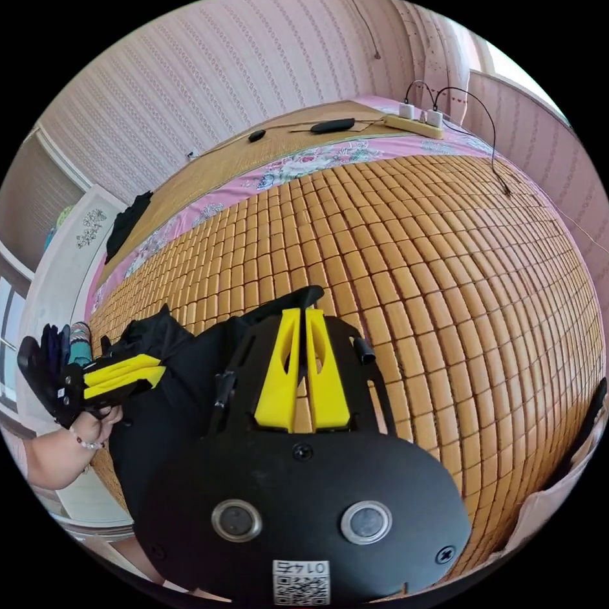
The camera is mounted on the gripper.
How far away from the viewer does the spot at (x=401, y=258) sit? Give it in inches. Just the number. 8.1
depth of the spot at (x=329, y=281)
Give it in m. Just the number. 0.227
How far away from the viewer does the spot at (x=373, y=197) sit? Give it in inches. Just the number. 10.3
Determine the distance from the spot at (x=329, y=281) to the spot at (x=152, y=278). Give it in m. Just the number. 0.481
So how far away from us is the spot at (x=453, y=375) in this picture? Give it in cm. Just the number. 14.0
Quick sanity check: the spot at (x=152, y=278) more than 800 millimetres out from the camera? no
